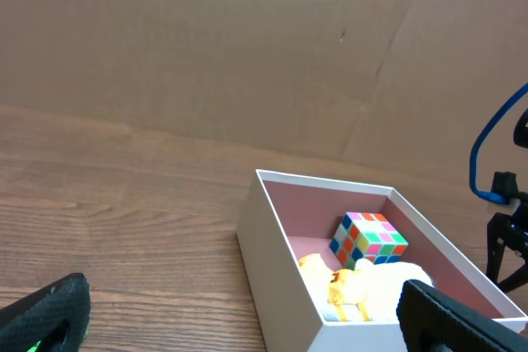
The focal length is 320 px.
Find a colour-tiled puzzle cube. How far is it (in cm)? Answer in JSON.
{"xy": [367, 238], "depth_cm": 34.5}
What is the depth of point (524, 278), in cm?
31.6
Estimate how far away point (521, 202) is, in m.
0.342
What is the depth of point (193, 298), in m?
0.293
